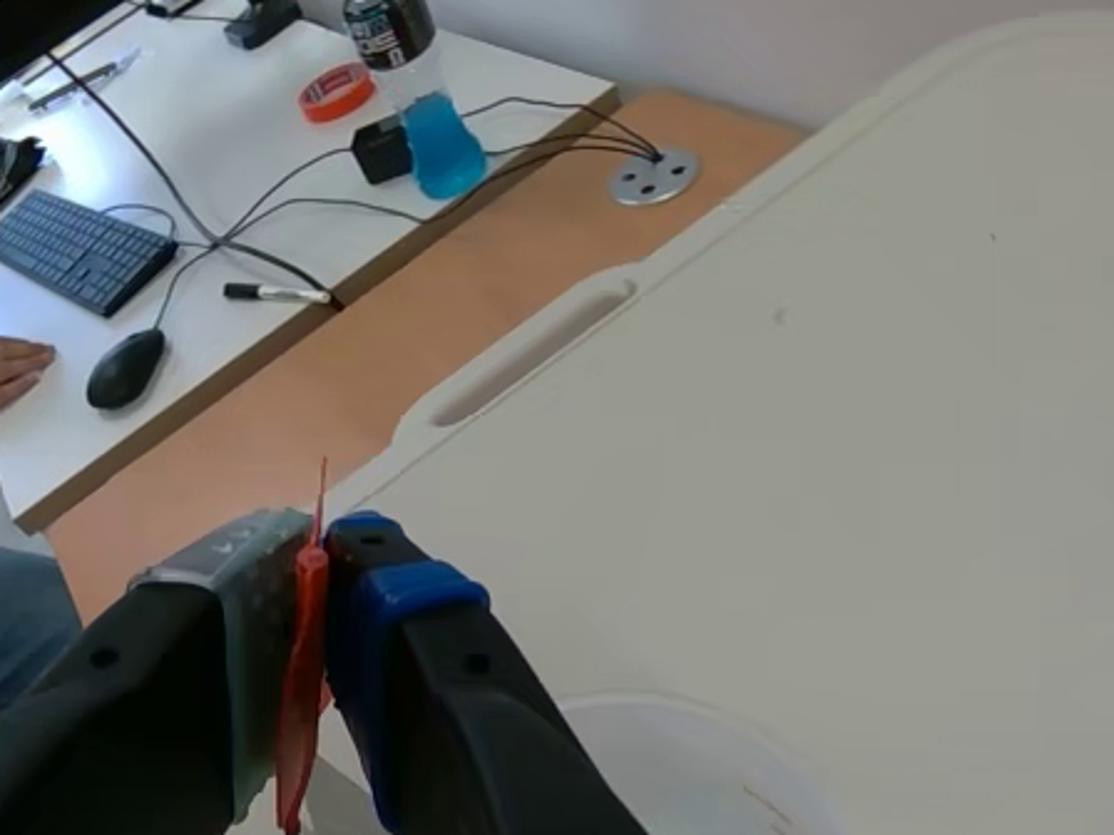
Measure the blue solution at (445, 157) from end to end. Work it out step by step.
Actual span ≈ 9.1 cm
Endpoints: (411, 107), (466, 189)
Span in pixels = √((466 - 411)² + (189 - 107)²) = 99 px
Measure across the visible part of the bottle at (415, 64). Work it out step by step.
Actual span ≈ 5.9 cm
Endpoints: (377, 81), (438, 54)
Span in pixels = √((438 - 377)² + (81 - 54)²) = 67 px
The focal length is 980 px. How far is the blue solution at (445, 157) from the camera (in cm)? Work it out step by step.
Distance = focal length × actual span / span in pixels = 980 × 9.1 / 99 = 90.1 cm
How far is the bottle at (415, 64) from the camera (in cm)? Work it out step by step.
Distance = focal length × actual span / span in pixels = 980 × 5.9 / 67 = 86.3 cm
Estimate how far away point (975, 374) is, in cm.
31.5
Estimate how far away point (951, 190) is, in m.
0.37
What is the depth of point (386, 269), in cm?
92.3
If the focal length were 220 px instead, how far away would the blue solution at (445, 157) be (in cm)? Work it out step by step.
Distance = focal length × actual span / span in pixels = 220 × 9.1 / 99 = 20.2 cm
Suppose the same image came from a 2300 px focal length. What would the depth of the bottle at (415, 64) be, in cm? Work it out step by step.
Distance = focal length × actual span / span in pixels = 2300 × 5.9 / 67 = 202.5 cm
